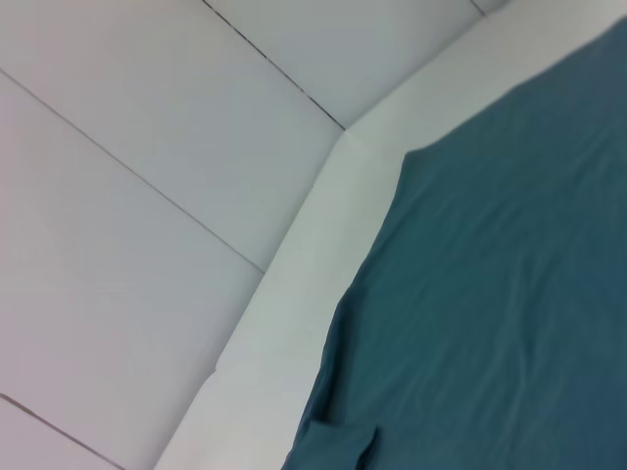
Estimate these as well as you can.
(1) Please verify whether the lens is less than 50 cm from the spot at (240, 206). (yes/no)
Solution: No.
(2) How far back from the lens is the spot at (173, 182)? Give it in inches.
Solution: Roughly 39.7 in.
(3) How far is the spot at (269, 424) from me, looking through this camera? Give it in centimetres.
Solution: Roughly 63.0 cm.
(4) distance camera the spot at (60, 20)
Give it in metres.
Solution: Roughly 0.970 m.
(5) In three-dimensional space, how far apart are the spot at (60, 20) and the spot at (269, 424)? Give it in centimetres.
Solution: Roughly 74.4 cm.
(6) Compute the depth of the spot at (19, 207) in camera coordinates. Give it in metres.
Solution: Roughly 0.861 m.
